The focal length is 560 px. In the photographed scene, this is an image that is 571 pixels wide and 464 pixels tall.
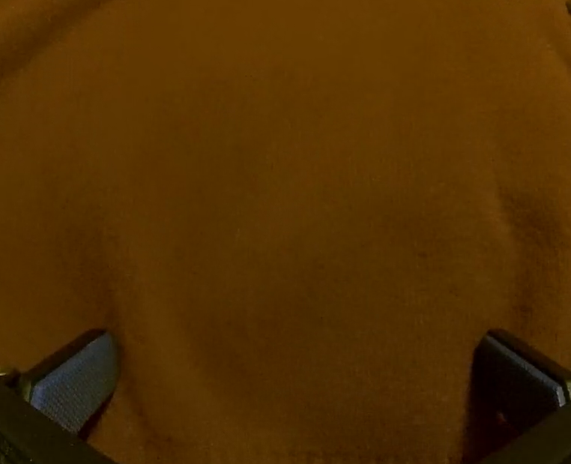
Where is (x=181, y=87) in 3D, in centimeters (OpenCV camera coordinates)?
(-3.3, -4.6, 17.1)

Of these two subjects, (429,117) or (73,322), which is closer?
(73,322)

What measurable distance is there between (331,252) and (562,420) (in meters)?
0.082

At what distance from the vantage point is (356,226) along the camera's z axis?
0.501 feet

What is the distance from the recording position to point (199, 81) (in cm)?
17.3

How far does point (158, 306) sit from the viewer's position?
142 mm

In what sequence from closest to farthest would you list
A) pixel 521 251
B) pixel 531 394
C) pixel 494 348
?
pixel 531 394, pixel 494 348, pixel 521 251

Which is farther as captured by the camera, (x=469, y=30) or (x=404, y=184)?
(x=469, y=30)

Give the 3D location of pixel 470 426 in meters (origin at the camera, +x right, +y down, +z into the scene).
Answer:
(0.046, 0.050, 0.131)

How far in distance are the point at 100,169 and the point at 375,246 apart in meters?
0.082

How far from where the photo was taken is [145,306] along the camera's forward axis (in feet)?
0.465

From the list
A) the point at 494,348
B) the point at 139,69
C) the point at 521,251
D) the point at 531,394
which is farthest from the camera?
the point at 139,69

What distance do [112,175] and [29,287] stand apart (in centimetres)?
4.0

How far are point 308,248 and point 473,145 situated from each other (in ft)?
0.203

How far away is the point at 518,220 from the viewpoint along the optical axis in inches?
6.05

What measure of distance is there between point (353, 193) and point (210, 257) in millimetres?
44

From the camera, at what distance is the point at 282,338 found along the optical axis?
0.141 m

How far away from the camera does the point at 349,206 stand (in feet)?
0.510

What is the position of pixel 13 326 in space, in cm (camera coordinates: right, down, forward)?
(-7.2, 2.6, 13.5)

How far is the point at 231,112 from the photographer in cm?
16.8

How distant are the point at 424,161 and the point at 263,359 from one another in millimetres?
74

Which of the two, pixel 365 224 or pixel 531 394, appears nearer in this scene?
pixel 531 394

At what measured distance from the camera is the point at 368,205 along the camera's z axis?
6.11 inches
